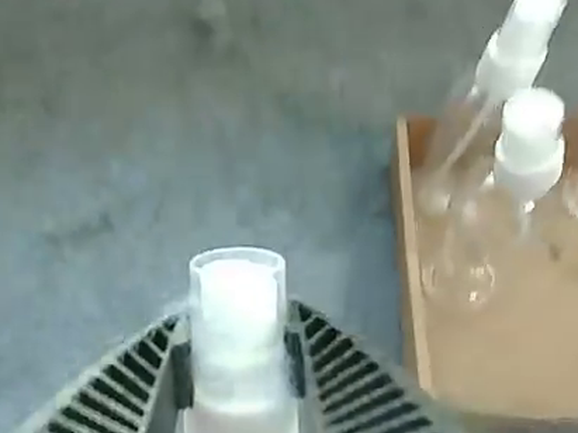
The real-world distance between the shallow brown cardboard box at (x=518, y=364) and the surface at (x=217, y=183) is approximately 19 cm.
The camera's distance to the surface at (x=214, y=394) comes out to 12 cm.
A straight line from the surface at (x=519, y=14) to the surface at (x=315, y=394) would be 19 cm long.
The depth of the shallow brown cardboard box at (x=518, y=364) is 32 cm.
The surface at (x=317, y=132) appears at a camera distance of 39 cm.
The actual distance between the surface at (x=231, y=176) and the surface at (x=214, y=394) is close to 26 cm.
